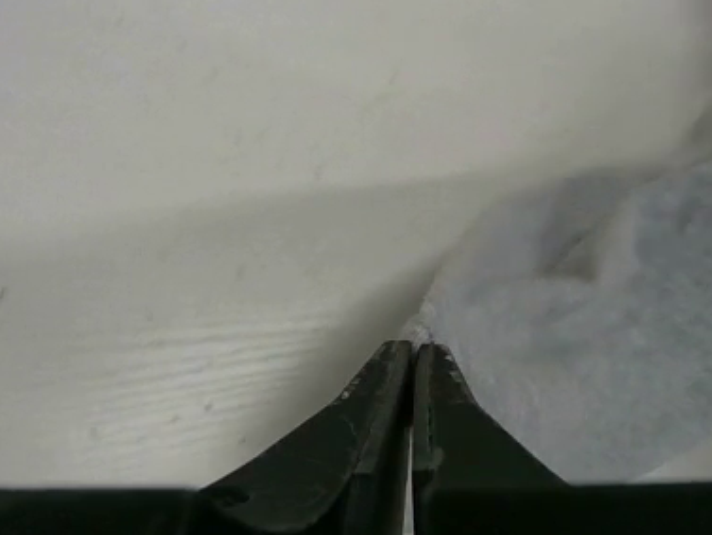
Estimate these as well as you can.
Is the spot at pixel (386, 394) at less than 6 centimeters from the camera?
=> no
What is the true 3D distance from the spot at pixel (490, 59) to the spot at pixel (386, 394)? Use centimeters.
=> roughly 36.7 centimeters
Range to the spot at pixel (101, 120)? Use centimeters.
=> That's 33.7 centimeters.
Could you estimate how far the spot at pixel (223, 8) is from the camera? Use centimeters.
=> Maybe 38.1 centimeters.
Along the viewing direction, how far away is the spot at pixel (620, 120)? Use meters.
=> About 0.466 meters.
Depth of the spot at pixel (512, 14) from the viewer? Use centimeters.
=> Depth: 46.1 centimeters.
